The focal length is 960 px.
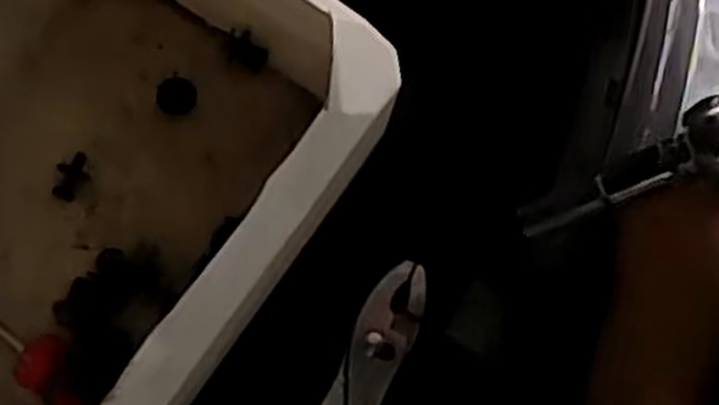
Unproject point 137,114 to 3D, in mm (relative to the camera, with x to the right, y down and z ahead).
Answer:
(-112, -44, 480)

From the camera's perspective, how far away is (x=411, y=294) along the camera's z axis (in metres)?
0.481

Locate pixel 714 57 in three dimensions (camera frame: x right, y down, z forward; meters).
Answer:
(0.536, -0.218, 1.467)

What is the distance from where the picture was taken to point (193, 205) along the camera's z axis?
18.59 inches

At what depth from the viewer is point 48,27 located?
48.1cm

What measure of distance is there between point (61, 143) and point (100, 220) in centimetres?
4.4

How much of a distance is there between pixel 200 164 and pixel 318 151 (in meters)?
0.113

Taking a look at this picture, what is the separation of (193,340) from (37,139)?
0.170 metres

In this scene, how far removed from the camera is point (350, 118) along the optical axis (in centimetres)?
38.4

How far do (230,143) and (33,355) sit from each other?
0.137m

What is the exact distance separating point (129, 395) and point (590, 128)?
279mm

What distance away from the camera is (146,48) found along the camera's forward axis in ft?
1.602

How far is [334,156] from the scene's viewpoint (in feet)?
1.257

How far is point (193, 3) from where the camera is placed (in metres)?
0.493

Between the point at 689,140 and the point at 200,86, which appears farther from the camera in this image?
the point at 200,86

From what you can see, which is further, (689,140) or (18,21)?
(18,21)

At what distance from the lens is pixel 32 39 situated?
47.8 cm

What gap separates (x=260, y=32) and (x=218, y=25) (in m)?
0.026

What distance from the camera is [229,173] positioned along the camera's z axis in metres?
0.473

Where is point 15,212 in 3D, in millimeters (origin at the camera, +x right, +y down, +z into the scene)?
(-169, 5, 467)

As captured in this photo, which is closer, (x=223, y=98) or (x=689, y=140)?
(x=689, y=140)
